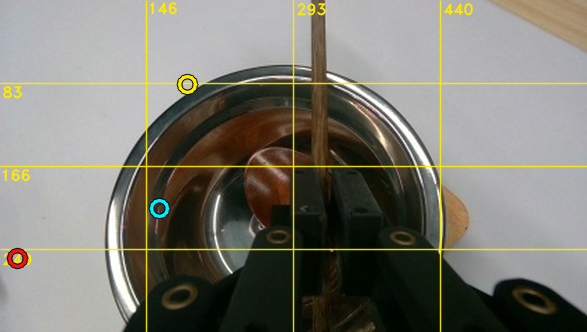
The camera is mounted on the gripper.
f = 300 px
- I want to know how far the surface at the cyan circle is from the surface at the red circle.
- 107 mm
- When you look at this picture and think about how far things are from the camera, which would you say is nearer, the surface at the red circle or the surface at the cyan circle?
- the surface at the cyan circle
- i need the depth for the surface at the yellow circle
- 212 mm
